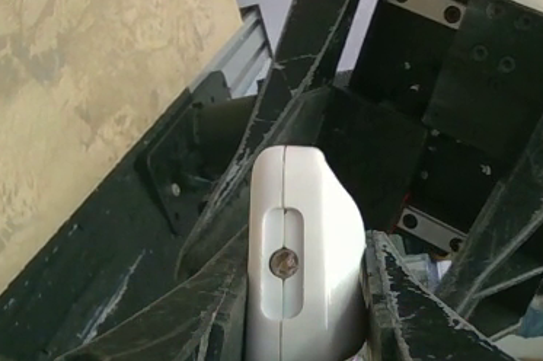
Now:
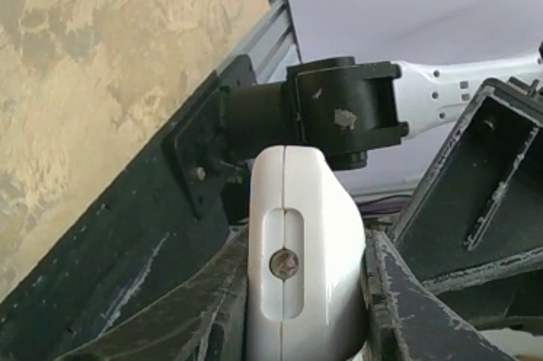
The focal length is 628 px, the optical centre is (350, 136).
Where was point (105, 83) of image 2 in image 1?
[72, 105]
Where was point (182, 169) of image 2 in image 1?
[156, 187]
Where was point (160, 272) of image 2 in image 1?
[138, 290]
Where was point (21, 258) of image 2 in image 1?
out of view
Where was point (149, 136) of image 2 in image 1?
[120, 155]
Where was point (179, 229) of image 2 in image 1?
[156, 246]
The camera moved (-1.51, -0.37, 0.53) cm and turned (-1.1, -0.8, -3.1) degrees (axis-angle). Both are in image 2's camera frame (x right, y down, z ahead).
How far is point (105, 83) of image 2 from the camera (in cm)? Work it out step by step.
In image 1: (72, 105)
Lens distortion: small
With the camera's turn undone = (72, 105) rotated by (1.1, 0.8, 3.1) degrees = (84, 78)
Disparity in x = 84 - 105 = -21 px
Pixels from centre = 84 - 350 = -266 px
Depth = (focal length · move right - pixels from centre · move ahead) / disparity = (628 · (-1.51) - (-266) · 0.53) / (-21) = (-948.28 - (-140.98)) / (-21) = -807.3 / (-21) = 38.4 cm
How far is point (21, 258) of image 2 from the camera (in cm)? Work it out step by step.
In image 1: out of view, so can't triangulate
Depth by eye ≈ 28.9 cm
